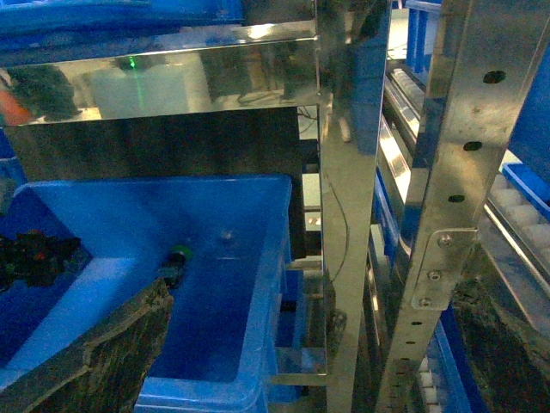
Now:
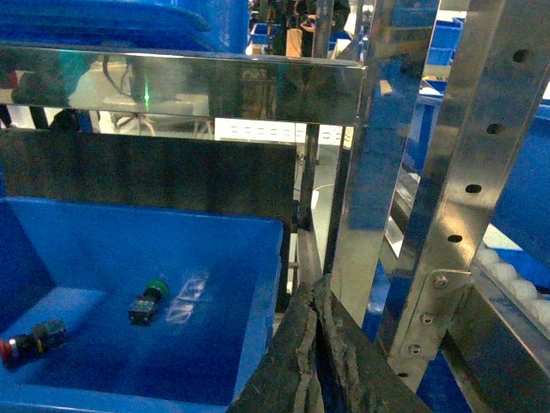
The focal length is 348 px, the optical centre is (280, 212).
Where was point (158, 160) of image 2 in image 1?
[157, 129]
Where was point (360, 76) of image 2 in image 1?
[313, 48]
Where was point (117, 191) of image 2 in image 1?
[125, 165]
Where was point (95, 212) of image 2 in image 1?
[109, 187]
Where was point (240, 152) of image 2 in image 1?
[236, 111]
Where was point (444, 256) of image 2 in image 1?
[447, 216]
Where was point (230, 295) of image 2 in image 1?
[250, 252]
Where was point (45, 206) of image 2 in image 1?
[63, 188]
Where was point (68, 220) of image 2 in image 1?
[87, 198]
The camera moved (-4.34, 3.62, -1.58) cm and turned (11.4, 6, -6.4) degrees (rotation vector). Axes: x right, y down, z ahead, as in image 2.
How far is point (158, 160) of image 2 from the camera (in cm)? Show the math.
Same point in image 1: (157, 129)
Lens distortion: small
Without the rotation = (157, 129) rotated by (-11.4, -6, 6.4) degrees = (125, 182)
Shift in x = 125 - 158 = -33 px
Pixels from centre = 125 - 280 = -155 px
Depth = (focal length · move right - pixels from centre · move ahead) / shift = (348 · (-4.34) - (-155) · (-1.58)) / (-33) = (-1510.32 - 244.9) / (-33) = -1755.22 / (-33) = 53.2 cm
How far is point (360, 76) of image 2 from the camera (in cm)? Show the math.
Same point in image 1: (313, 48)
Lens distortion: small
Without the rotation = (313, 48) rotated by (-11.4, -6, 6.4) degrees = (288, 129)
Shift in x = 288 - 360 = -72 px
Pixels from centre = 288 - 280 = 8 px
Depth = (focal length · move right - pixels from centre · move ahead) / shift = (348 · (-4.34) - 8 · (-1.58)) / (-72) = (-1510.32 - (-12.64)) / (-72) = -1497.68 / (-72) = 20.8 cm
